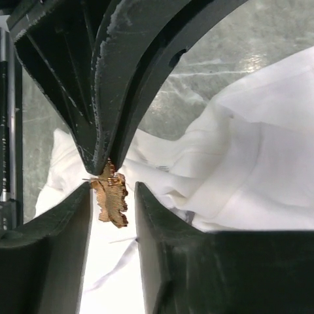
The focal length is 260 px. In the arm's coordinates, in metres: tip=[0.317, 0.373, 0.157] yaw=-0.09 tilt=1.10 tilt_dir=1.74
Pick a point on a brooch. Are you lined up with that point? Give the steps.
Brooch: pixel (111, 195)
Where the gripper would land, going straight down: (113, 187)
Offset right in the picture ≈ 0.002 m
Offset up in the picture ≈ -0.005 m
Picture right, in the arm's axes = (cos(yaw), sin(yaw)) = (cos(-0.09), sin(-0.09)) = (0.996, -0.090)
Picture up, in the arm's axes = (-sin(yaw), cos(yaw)) = (0.090, 0.996)
Move = offset right × picture right + offset up × picture up = 0.002 × (0.996, -0.090) + (-0.005) × (0.090, 0.996) = (0.002, -0.005) m
Target = tip + move = (0.317, 0.373) + (0.002, -0.005) = (0.319, 0.368) m
Length of the move = √(0.002² + (-0.005)²) = 0.005 m
Lined up (within 0.02 m)? 0.005 < 0.02, so yes
